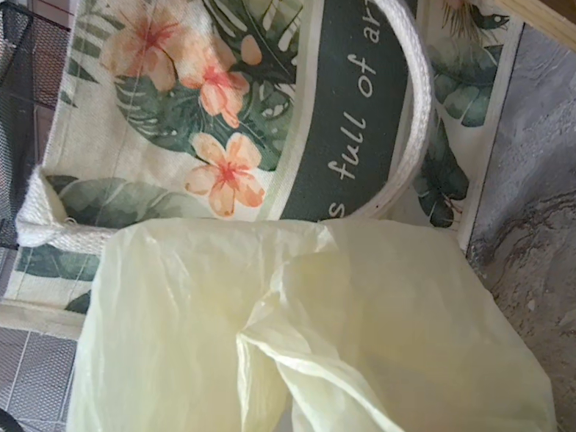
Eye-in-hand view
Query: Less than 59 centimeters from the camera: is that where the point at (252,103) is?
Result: yes
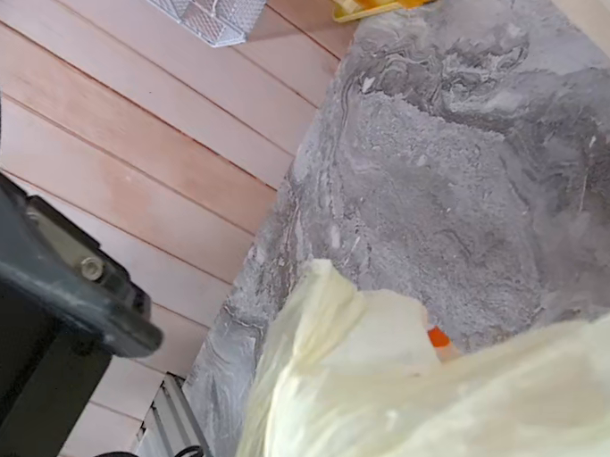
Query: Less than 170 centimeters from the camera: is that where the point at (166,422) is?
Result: yes
